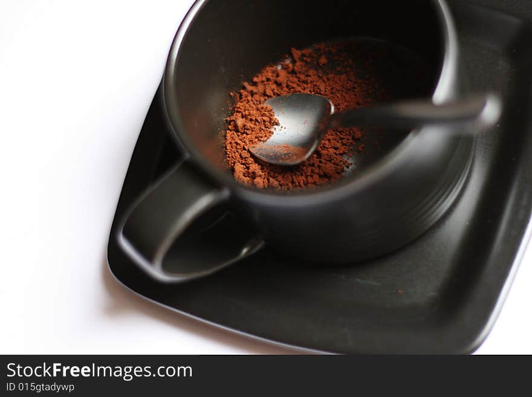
Query: Find the real distance, not the image one, between the spoon handle seen at 424,113 and the cup handle seen at 171,223. (Unit: cm)
Result: About 7.7 cm apart.
Query: At what distance from the camera does the metal spoon seen at 323,117 appear? (Unit: cm)
Result: It's roughly 30.5 cm from the lens.
